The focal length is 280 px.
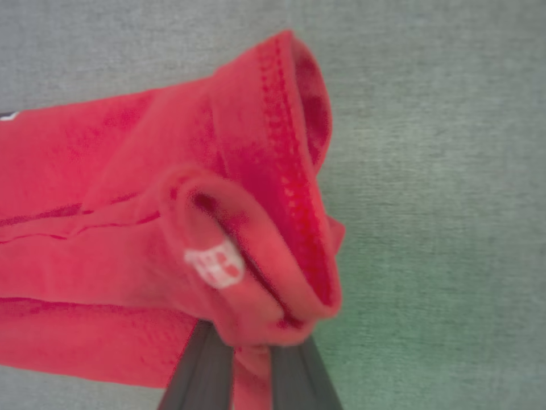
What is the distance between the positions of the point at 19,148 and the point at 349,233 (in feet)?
0.463

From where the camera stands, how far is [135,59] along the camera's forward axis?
109 millimetres

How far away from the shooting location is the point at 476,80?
0.101m

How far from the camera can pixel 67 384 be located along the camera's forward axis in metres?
0.124

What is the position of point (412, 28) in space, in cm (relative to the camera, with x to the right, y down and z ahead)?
(4.9, -6.3, 10.2)

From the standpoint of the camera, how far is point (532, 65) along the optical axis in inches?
3.92

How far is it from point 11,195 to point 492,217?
19.1 centimetres

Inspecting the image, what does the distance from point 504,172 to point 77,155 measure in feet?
0.520

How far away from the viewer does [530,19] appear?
10.0 centimetres

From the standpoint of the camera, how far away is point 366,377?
0.353ft

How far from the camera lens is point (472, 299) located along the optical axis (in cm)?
10.2

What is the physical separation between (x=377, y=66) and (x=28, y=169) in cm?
14.6

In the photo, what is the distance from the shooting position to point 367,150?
10.3 centimetres

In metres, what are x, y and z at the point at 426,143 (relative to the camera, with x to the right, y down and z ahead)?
(0.053, -0.022, 0.102)

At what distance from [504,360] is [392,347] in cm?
3.9

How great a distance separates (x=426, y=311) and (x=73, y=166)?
0.480ft

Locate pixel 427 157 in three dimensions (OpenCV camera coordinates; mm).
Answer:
(54, -17, 102)

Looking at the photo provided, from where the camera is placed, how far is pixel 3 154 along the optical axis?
0.111 m
